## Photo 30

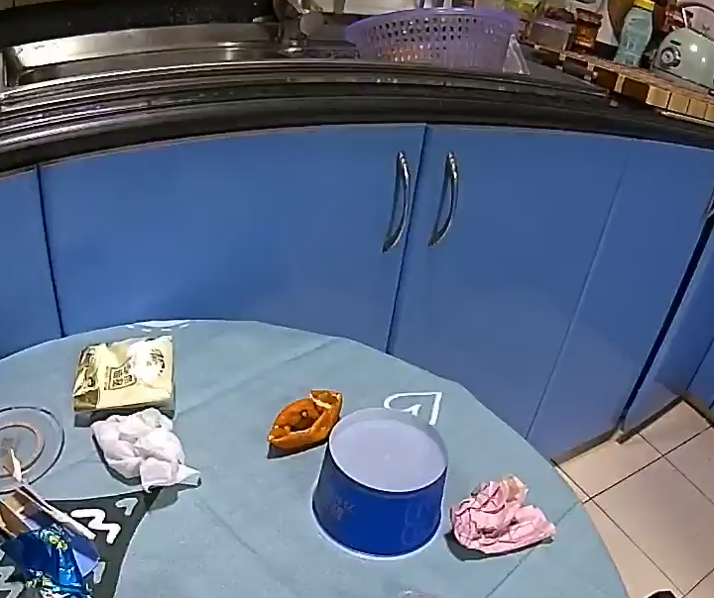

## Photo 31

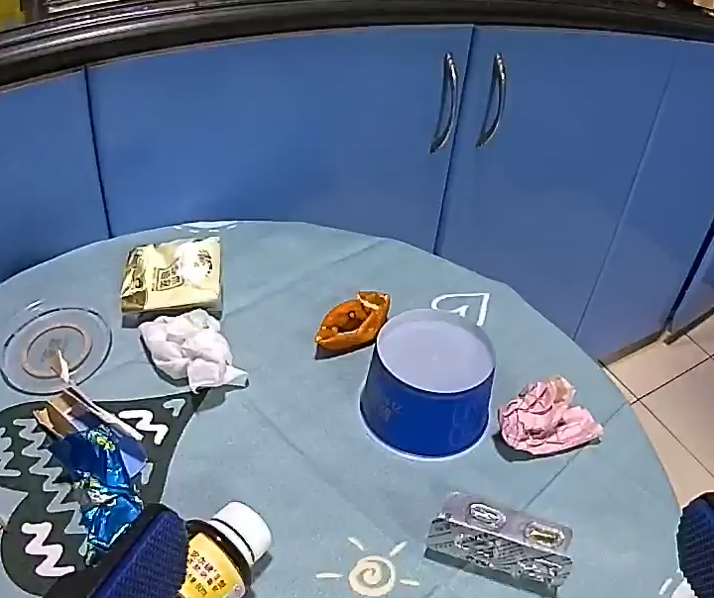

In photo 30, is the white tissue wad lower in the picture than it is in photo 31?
Yes
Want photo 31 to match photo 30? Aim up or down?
Up
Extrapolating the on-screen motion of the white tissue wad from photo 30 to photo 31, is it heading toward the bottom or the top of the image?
The top
